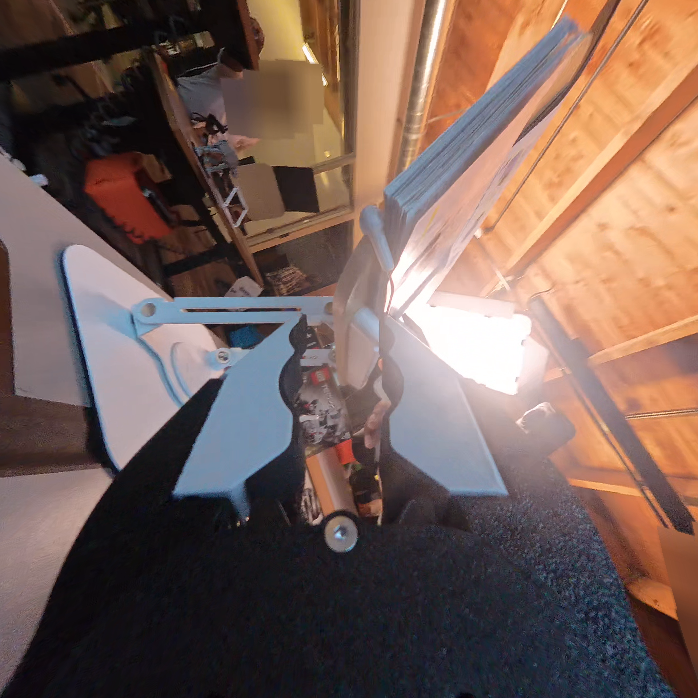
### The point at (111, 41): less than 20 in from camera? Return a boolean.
false

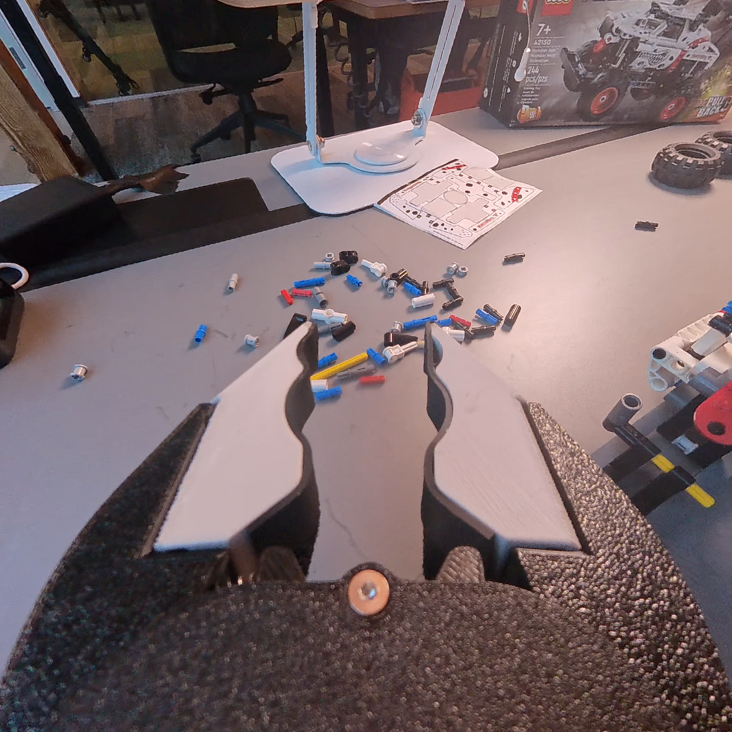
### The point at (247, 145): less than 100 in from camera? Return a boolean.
true

